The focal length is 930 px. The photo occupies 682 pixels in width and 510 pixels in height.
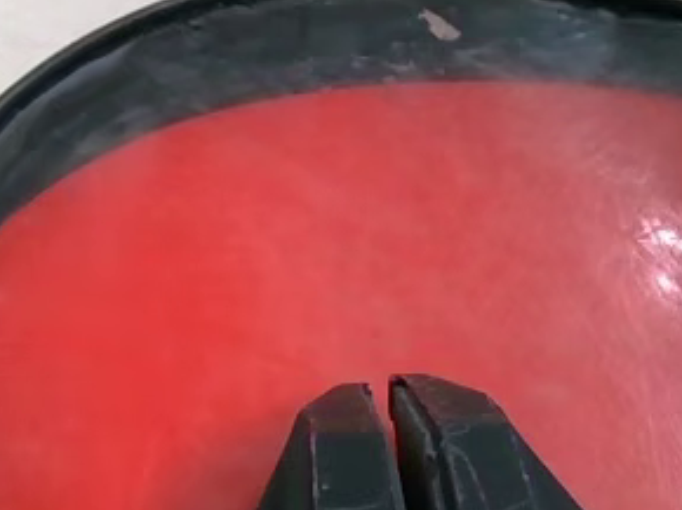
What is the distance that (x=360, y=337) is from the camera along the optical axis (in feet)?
0.40

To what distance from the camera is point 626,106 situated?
0.516ft

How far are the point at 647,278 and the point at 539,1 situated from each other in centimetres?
5.4

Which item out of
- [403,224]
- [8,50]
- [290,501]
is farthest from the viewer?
[8,50]

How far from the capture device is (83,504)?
10.0cm

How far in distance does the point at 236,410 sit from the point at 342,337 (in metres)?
0.02

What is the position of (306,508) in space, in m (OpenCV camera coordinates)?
(-0.003, 0.020, 0.071)

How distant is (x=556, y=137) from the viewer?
0.15 m

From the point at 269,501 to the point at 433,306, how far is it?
2.18 inches

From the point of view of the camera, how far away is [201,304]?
12.2 centimetres

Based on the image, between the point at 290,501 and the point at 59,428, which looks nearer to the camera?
the point at 290,501

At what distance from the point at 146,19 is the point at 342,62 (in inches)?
1.29

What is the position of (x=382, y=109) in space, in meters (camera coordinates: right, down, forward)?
(0.006, -0.024, 0.153)

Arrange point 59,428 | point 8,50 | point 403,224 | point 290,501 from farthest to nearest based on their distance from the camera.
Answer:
point 8,50, point 403,224, point 59,428, point 290,501

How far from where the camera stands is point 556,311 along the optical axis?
0.13m

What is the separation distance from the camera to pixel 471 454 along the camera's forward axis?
75 mm

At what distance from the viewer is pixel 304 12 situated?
15.5cm

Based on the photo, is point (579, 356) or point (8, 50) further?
point (8, 50)

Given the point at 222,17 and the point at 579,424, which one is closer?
the point at 579,424

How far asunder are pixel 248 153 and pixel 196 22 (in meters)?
0.03

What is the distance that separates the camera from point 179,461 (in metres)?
0.11

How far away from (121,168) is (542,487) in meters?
0.09

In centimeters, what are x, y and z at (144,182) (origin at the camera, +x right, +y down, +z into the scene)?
(-2.9, -1.1, 13.6)
